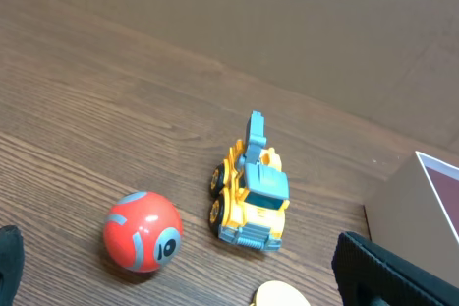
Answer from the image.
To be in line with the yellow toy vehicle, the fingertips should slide 57 millimeters to the right.
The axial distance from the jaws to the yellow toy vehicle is 152 millimeters.
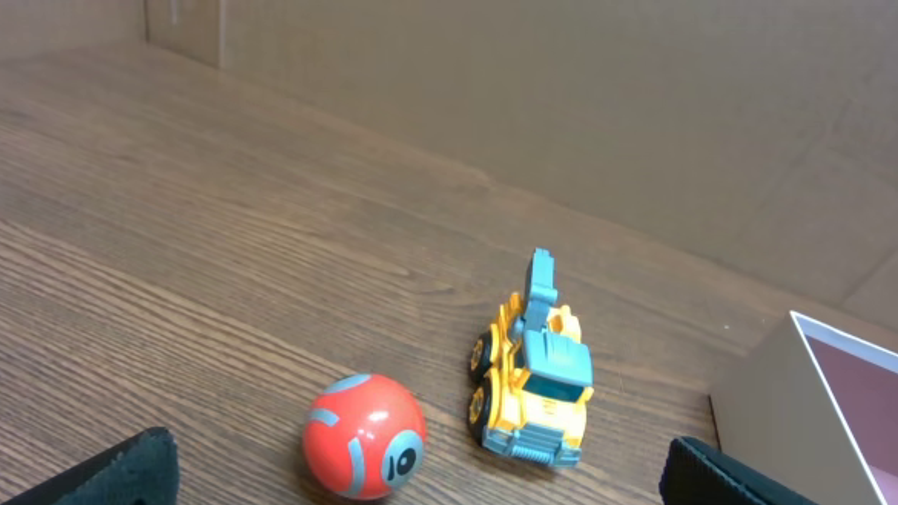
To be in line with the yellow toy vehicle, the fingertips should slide 57 millimeters to the right.
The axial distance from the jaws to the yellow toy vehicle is 153 millimeters.
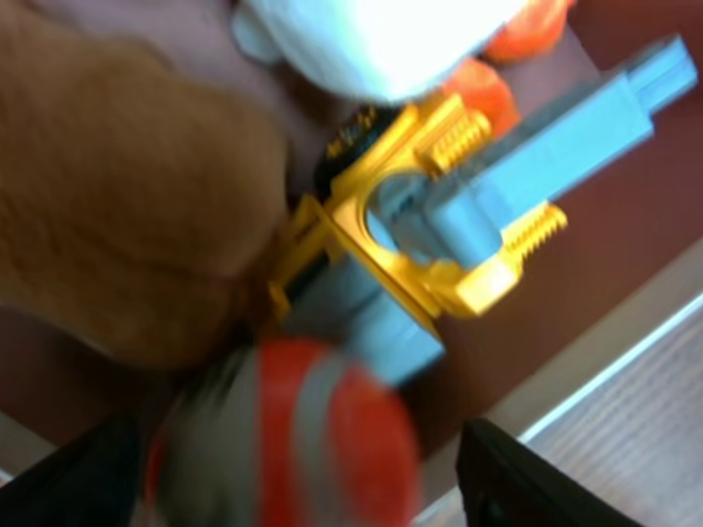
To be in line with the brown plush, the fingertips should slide 46 millimeters to the left.
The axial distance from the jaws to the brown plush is 21 millimeters.
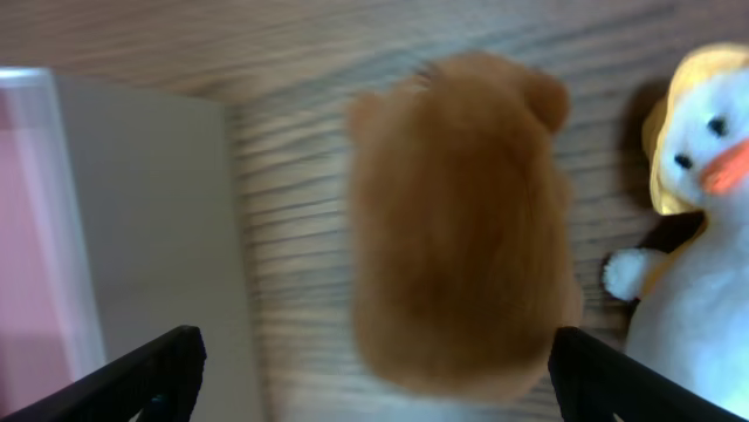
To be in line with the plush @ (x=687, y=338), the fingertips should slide 94 millimeters to the right.
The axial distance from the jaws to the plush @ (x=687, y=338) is 15 millimeters.
